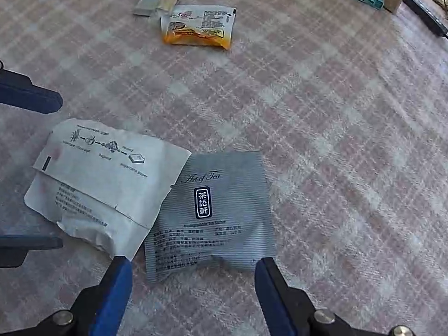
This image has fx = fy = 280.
Question: Can you estimate how far the white pouch at (103,182) is from the grey tea packet at (215,211)?
(a) 3 cm
(b) 7 cm
(c) 2 cm
Answer: b

Question: How much is the width of the grey tea packet?
(a) 7 cm
(b) 1 cm
(c) 14 cm
(d) 3 cm
Answer: a

Question: How much distance separates the camera from the grey tea packet?
(a) 22 cm
(b) 31 cm
(c) 16 cm
(d) 44 cm
Answer: c

